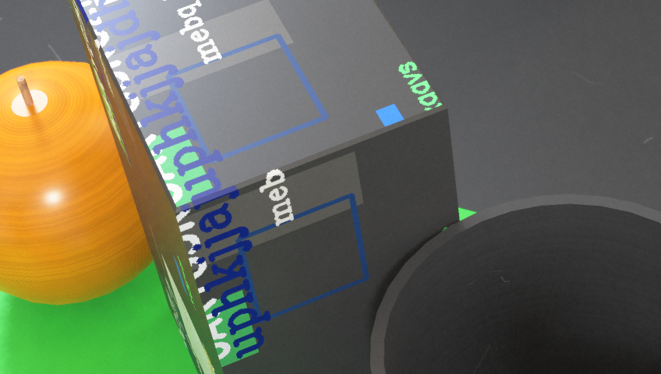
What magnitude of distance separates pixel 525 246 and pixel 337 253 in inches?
1.88

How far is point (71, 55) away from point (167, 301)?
48.34 inches

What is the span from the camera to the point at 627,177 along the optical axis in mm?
1504

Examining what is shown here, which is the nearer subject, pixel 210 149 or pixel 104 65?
pixel 210 149

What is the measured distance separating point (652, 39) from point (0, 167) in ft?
3.995

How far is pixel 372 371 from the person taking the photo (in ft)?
1.171

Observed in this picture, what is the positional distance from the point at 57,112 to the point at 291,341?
131 millimetres

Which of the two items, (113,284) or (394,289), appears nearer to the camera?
(394,289)

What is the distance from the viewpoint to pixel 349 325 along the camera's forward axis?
1.296 ft

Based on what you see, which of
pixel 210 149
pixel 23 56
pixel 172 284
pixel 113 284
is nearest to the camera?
pixel 210 149

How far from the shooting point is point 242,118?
14.21 inches

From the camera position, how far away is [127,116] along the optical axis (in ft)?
1.229

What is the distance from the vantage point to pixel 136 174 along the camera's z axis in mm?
423

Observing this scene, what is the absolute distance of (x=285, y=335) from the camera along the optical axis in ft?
1.273

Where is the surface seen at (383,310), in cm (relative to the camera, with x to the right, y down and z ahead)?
(1.2, 2.7, 36.7)

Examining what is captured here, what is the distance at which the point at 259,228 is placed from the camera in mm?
359

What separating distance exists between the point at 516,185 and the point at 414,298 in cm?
114.5

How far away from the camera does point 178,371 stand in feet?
1.649

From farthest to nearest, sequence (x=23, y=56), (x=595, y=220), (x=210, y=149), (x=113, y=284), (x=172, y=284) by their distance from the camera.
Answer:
(x=23, y=56) > (x=113, y=284) > (x=172, y=284) > (x=595, y=220) > (x=210, y=149)

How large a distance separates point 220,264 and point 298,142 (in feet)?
0.106

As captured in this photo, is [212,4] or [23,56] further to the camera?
[23,56]

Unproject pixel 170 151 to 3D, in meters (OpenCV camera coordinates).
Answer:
(-0.034, -0.008, 0.357)

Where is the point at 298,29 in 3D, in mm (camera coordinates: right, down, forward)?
(-7, -36, 378)
